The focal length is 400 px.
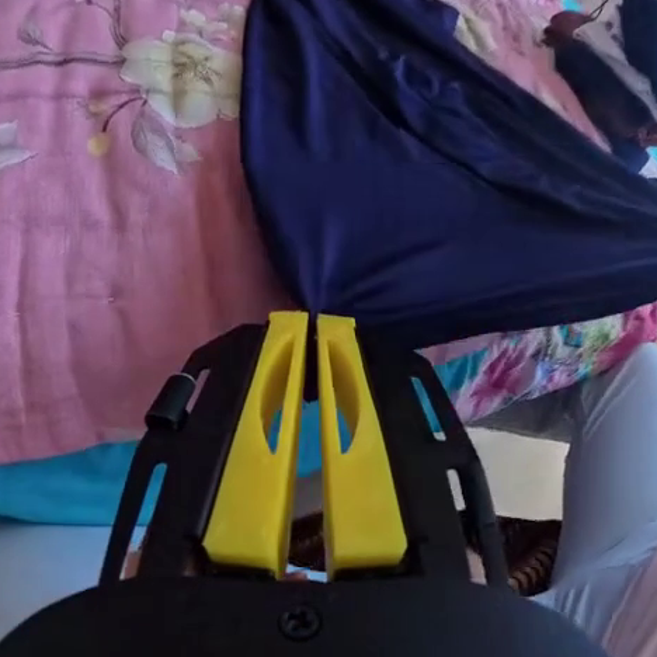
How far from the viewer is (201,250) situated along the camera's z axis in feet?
0.71

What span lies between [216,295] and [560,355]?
1.303 ft

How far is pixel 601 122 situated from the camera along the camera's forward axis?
0.56 m

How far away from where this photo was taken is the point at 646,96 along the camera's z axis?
19.04 inches

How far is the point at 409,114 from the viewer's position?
304mm

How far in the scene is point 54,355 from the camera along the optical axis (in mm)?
175

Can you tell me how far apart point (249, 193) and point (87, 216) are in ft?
0.32

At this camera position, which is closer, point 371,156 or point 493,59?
point 371,156

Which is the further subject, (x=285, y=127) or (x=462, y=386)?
(x=462, y=386)

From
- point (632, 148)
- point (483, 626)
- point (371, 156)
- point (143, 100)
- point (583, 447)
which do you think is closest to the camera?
point (483, 626)

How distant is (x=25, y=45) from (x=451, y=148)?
0.34 metres

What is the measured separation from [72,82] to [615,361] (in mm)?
698

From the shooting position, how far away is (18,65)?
0.17m

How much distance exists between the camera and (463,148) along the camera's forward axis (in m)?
0.31

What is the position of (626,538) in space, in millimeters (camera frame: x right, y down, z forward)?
(302, 215, 301)

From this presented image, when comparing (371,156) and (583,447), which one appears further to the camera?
(583,447)

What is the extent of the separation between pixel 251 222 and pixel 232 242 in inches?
0.72

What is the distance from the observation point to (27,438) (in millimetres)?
166

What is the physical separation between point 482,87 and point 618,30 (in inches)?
19.90

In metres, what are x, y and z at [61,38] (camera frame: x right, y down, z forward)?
(-0.186, -0.200, 0.190)

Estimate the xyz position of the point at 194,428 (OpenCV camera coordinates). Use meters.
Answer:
(-0.029, 0.022, 0.081)

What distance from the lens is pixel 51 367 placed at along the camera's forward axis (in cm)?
17.3

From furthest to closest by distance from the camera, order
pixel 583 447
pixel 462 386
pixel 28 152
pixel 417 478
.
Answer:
pixel 583 447, pixel 462 386, pixel 28 152, pixel 417 478
